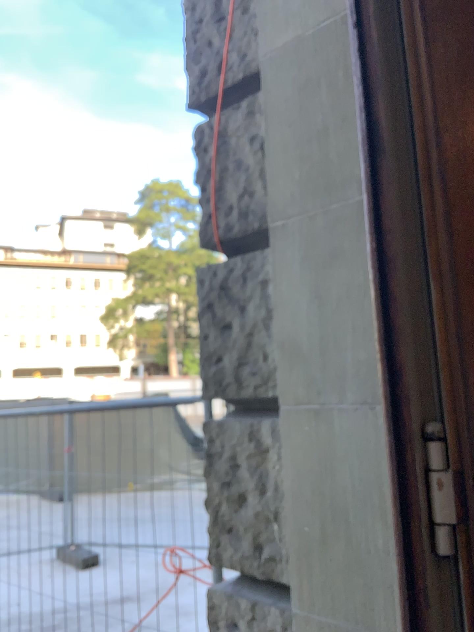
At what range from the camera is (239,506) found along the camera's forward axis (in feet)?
5.29

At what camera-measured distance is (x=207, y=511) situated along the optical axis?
1688mm

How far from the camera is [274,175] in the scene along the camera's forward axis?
1530 millimetres

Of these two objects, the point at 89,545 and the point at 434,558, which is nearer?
the point at 434,558

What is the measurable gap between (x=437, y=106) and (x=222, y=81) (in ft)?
3.18

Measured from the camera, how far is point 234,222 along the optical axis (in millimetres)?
1719

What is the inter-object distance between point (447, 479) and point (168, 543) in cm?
152

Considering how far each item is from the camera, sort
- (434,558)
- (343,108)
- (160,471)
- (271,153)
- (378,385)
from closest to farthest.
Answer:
(434,558), (378,385), (343,108), (271,153), (160,471)

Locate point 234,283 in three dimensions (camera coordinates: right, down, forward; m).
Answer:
(0.00, -0.08, 1.69)

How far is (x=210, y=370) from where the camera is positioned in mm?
1733

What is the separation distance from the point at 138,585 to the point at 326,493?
1.31 metres

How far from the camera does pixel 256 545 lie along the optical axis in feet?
5.11

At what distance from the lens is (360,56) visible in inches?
44.2

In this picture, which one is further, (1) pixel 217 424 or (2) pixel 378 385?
(1) pixel 217 424

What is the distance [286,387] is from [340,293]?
293 millimetres

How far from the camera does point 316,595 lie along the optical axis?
132 centimetres

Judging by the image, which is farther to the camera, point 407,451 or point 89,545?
point 89,545

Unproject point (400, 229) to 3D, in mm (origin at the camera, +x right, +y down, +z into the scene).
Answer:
(328, -159, 1073)

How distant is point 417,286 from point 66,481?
6.83ft

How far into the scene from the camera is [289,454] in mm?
1444

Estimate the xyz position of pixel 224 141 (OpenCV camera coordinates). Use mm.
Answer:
(-37, -560, 1780)

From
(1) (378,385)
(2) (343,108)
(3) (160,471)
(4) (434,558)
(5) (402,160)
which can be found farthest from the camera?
(3) (160,471)

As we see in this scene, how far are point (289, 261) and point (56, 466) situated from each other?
1811 millimetres
